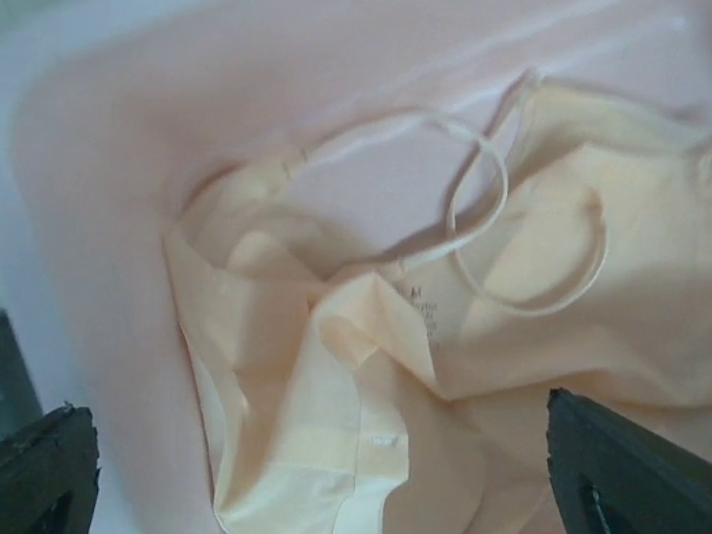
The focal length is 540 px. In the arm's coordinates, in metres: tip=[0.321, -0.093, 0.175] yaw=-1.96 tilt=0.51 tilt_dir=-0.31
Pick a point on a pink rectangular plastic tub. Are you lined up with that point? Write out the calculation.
Pink rectangular plastic tub: at (328, 15)
Where the gripper would land: (329, 360)
Offset right in the image ≈ 0.002 m
Offset up in the image ≈ 0.099 m
Image right, in the arm's axes = (cos(yaw), sin(yaw)) = (cos(-1.96), sin(-1.96)) = (-0.379, -0.925)
Image up, in the arm's axes = (-sin(yaw), cos(yaw)) = (0.925, -0.379)
Move = offset right × image right + offset up × image up = 0.002 × (-0.379, -0.925) + 0.099 × (0.925, -0.379) = (0.091, -0.039) m
New position = tip + move = (0.321, -0.093) + (0.091, -0.039) = (0.412, -0.132) m
Length of the move = √(0.091² + (-0.039)²) = 0.099 m
Lined up (within 0.02 m)? 0.099 ≥ 0.02, so no
